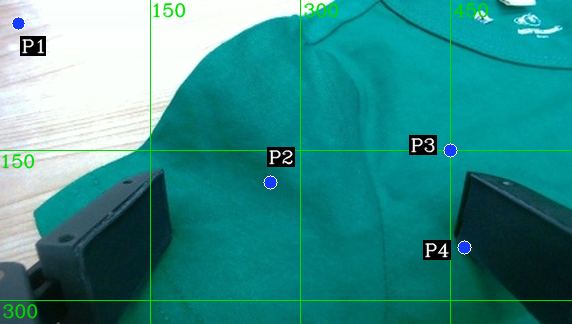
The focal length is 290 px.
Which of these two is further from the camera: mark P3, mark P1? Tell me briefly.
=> Of mark P3 and mark P1, the one sitting further away is mark P1.
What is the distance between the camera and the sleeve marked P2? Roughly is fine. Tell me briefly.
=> The sleeve marked P2 has a depth from the camera of 3 in.
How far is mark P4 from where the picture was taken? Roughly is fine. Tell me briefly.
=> Relative to the camera, mark P4 sits at a depth of 3 in.
